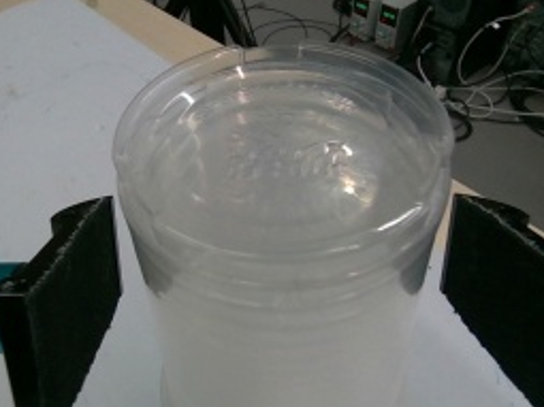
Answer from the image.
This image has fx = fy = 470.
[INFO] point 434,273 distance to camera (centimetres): 26.6
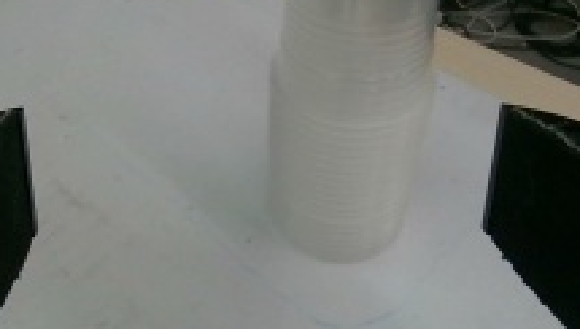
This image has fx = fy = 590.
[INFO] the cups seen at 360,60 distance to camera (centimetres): 22.1
